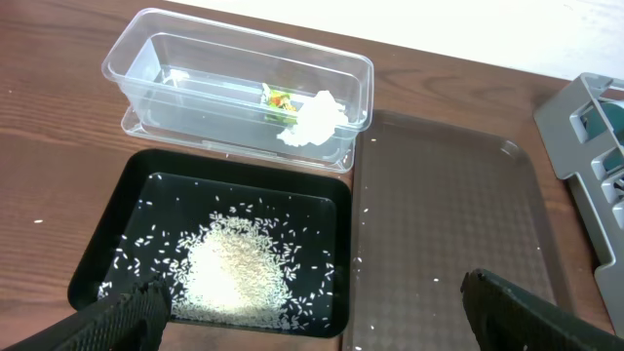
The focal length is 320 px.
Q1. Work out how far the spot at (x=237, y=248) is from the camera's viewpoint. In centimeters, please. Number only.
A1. 37.5

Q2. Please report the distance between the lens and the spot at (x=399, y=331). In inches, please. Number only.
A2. 14.2

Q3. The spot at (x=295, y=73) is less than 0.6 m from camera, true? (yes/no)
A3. yes

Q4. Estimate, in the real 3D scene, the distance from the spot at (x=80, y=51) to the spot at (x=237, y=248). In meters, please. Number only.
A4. 0.417

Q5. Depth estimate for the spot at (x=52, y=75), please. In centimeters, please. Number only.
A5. 46.3

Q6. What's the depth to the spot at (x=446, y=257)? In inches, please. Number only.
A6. 16.5

